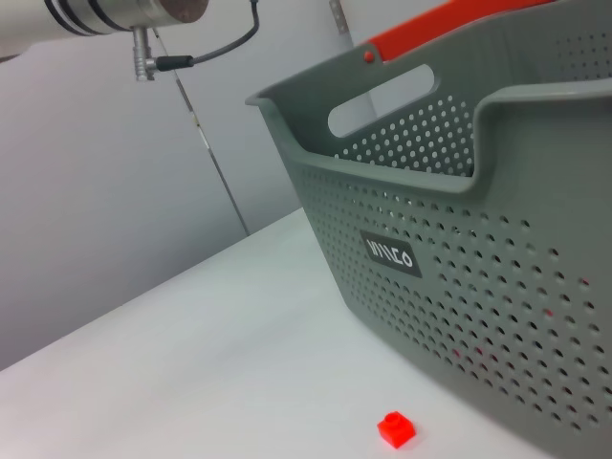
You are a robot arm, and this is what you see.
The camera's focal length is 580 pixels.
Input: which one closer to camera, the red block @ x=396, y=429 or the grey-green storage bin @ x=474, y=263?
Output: grey-green storage bin
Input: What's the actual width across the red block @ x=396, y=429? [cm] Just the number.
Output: 1.8
